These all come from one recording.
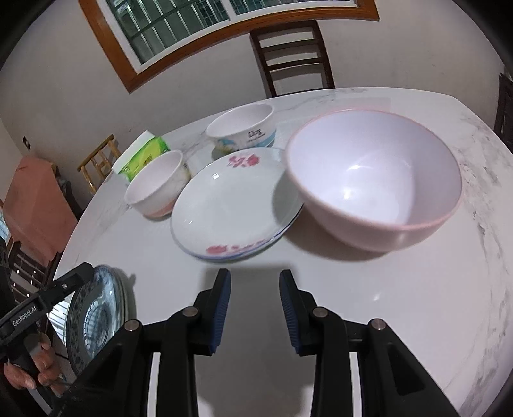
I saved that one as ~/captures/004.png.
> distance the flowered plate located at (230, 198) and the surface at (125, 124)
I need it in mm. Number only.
1367
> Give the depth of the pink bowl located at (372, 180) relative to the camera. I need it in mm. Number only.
184
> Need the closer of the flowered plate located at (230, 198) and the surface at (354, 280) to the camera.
surface at (354, 280)
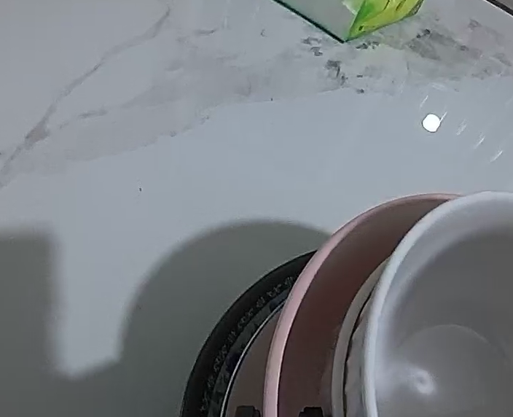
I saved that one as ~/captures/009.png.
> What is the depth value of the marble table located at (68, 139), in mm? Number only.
263
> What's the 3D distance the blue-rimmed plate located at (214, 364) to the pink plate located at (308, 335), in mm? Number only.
57
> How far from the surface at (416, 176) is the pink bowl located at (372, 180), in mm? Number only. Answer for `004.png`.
52
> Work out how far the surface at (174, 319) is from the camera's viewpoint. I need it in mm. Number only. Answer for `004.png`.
69
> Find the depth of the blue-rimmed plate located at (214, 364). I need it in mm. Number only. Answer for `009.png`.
165
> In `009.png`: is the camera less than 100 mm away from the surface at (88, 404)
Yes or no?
no
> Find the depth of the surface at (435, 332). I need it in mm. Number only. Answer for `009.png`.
149
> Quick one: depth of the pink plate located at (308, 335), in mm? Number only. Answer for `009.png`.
123
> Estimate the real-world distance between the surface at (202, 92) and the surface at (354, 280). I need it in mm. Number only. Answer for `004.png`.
1173
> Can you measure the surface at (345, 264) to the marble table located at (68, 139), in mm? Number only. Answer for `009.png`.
206
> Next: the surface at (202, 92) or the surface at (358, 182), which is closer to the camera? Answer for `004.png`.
surface at (358, 182)
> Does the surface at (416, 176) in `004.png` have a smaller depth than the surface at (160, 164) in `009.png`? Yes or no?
yes
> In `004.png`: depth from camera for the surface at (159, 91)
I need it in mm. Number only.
906
